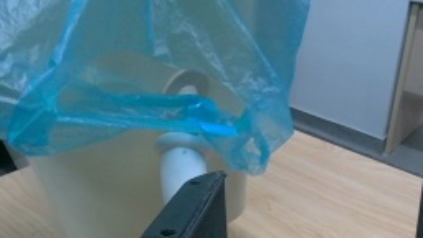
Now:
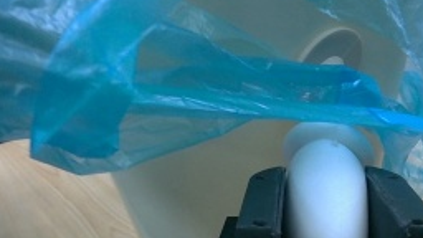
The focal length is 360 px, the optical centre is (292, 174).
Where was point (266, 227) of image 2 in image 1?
on the gripper
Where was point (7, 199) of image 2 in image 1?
out of view
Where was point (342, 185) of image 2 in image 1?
out of view
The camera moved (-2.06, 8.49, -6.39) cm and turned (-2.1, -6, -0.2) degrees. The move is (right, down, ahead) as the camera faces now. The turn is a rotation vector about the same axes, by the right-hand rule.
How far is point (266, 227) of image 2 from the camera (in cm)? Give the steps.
In image 1: it moves with the camera, so can't triangulate
Estimated depth ≈ 7.5 cm
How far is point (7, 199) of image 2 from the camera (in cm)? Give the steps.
In image 1: out of view, so can't triangulate
Estimated depth ≈ 40.3 cm
